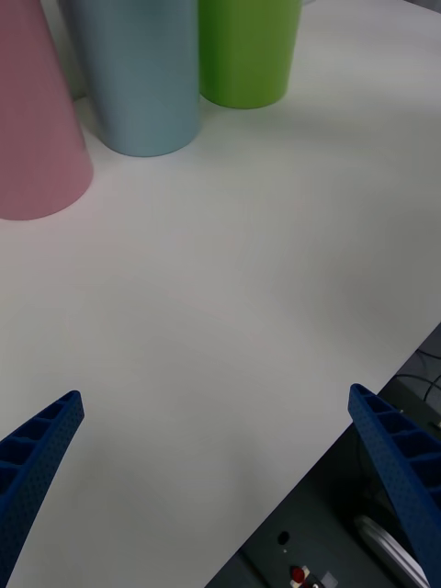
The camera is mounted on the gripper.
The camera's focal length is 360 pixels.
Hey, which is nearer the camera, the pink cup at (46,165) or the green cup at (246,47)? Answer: The pink cup is the nearer one.
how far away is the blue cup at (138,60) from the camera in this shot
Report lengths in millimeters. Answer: Roughly 391 millimetres.
